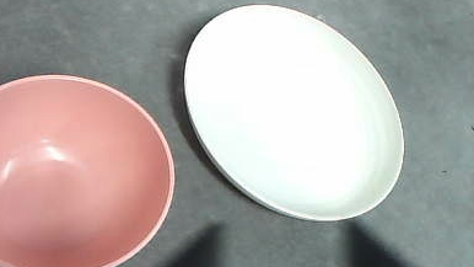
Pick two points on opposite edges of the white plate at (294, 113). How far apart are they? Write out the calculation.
True span ≈ 19.8 cm
Edge pixels: (206, 26), (380, 201)
Span in pixels = √((380 - 206)² + (201 - 26)²) = 247 px
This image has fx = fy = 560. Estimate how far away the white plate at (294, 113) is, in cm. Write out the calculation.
Distance from the camera = focal length × true span / span in pixels = 560 × 19.8 / 247 = 44.9 cm
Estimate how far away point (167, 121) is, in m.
0.42
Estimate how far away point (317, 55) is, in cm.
51.5
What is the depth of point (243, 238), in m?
0.40
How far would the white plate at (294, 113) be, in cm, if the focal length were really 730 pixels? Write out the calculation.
Distance from the camera = focal length × true span / span in pixels = 730 × 19.8 / 247 = 58.5 cm
